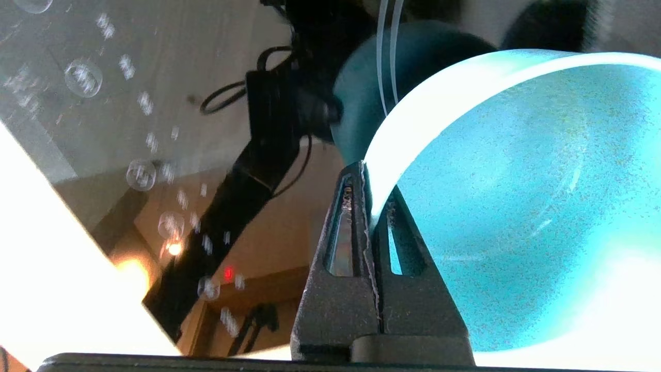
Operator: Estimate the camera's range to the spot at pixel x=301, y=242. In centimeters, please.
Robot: Relative to the camera, the spot at pixel x=301, y=242 sits at a depth of 18.5 centimeters.
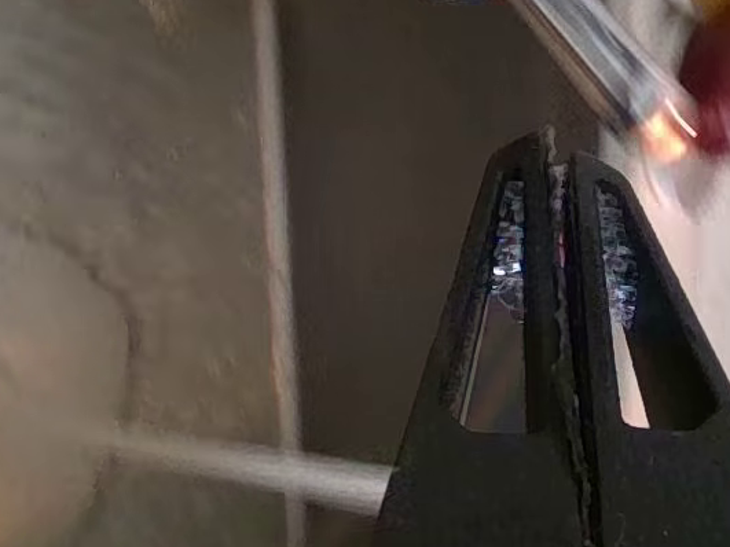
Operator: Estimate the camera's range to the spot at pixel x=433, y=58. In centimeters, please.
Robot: Relative to the camera, the spot at pixel x=433, y=58 sits at a depth of 44.1 centimeters.
